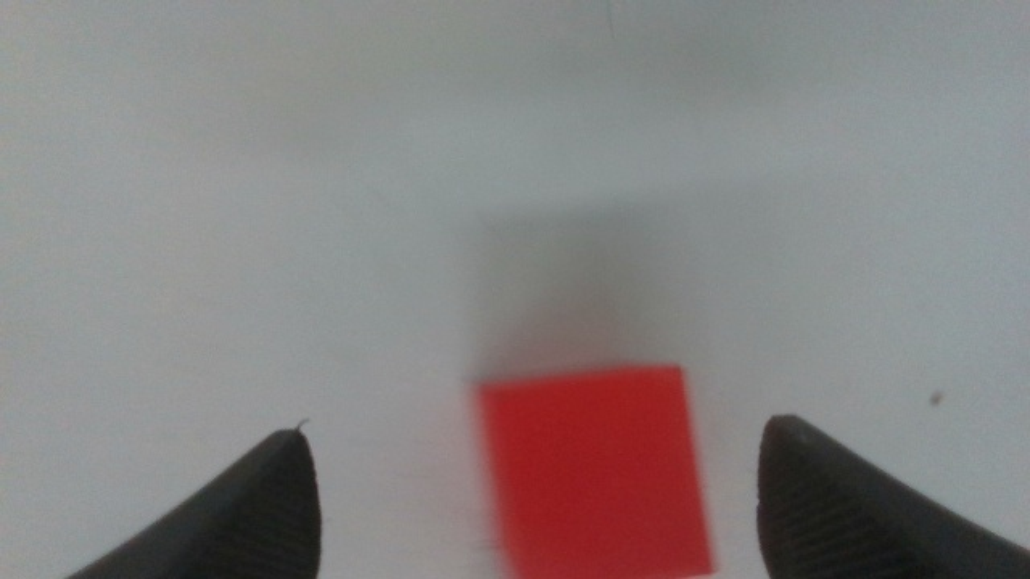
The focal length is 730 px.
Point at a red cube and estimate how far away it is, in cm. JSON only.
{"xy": [591, 452], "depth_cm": 17.1}
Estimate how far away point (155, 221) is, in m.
0.202
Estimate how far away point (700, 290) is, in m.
0.222
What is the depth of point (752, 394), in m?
0.223
